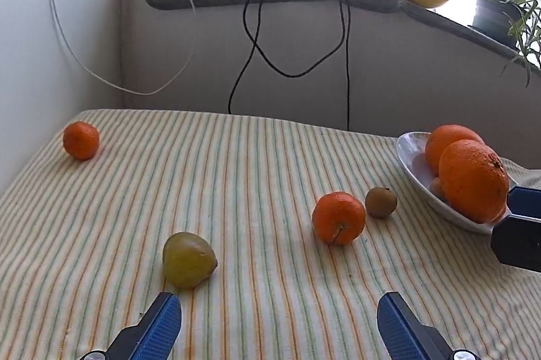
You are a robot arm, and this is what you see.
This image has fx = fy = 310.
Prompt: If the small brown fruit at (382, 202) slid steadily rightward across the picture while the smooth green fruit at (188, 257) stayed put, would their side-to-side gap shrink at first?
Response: No

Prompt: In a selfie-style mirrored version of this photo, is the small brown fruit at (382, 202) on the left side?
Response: Yes

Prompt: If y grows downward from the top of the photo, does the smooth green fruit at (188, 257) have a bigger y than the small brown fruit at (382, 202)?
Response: Yes

